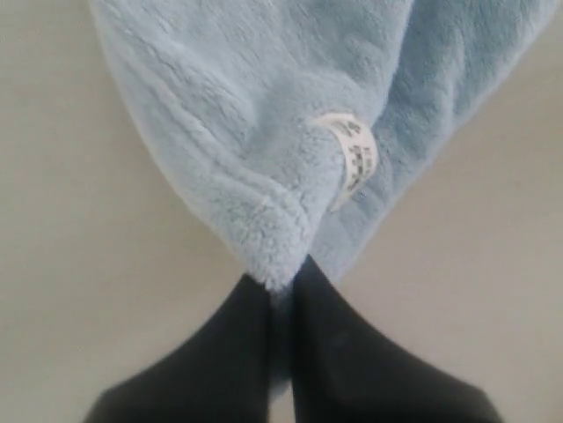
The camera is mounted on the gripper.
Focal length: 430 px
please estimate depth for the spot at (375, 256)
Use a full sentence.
From where the picture was taken, the spot at (375, 256) is about 232 millimeters away.
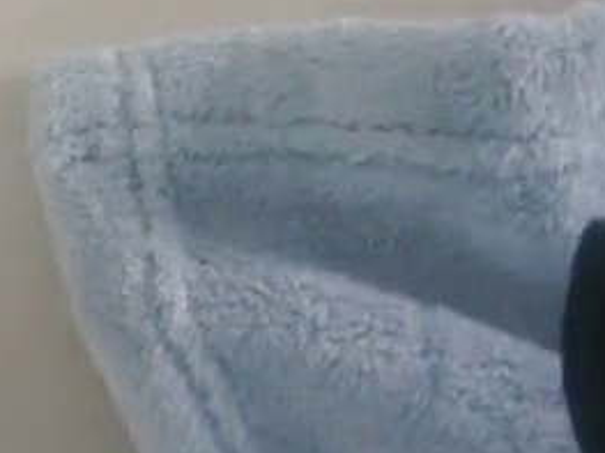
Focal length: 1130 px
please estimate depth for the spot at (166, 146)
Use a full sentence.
From where the picture was taken, the spot at (166, 146) is about 198 millimeters away.
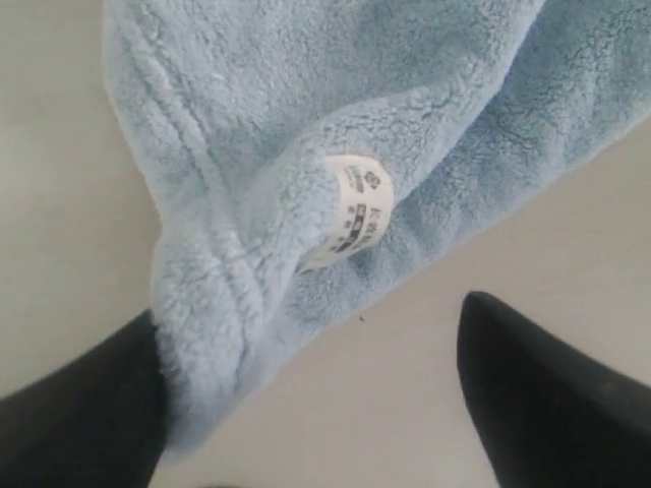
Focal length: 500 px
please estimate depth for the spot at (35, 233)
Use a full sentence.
From where the picture was taken, the spot at (35, 233) is about 163 millimeters away.
